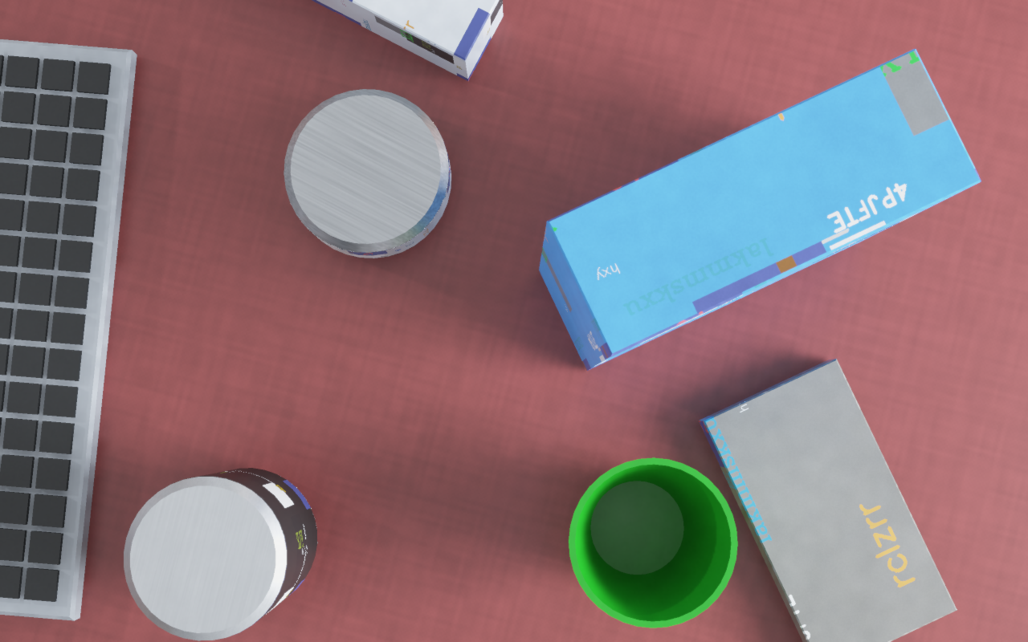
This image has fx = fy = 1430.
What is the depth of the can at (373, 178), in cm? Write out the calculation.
True size ≈ 8.7 cm
Endpoints: (309, 113), (428, 233)
Size in the image = √((428 − 309)² + (233 − 113)²) = 169 px
Distance = focal length × true size ÷ size in the image = 1430 × 8.7 ÷ 169 = 73.6 cm
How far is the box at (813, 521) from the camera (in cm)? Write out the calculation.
True size ≈ 7.8 cm
Endpoints: (759, 547), (895, 483)
Size in the image = √((895 − 759)² + (547 − 483)²) = 150 px
Distance = focal length × true size ÷ size in the image = 1430 × 7.8 ÷ 150 = 74.4 cm
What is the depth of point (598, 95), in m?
0.768
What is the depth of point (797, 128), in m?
0.569
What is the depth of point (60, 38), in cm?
77.0
